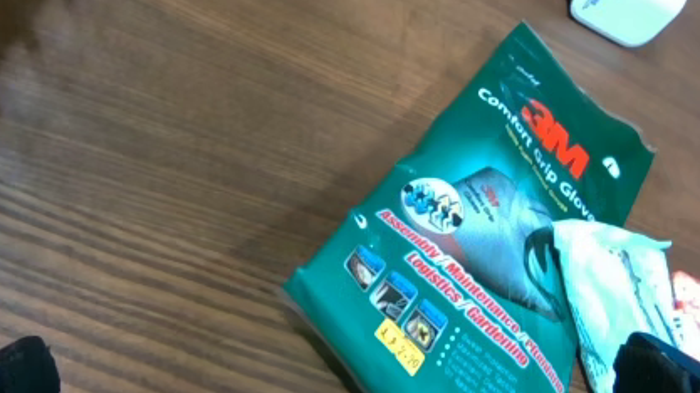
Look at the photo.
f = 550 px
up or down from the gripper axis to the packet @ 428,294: down
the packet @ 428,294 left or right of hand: right
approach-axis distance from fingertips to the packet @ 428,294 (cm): 11
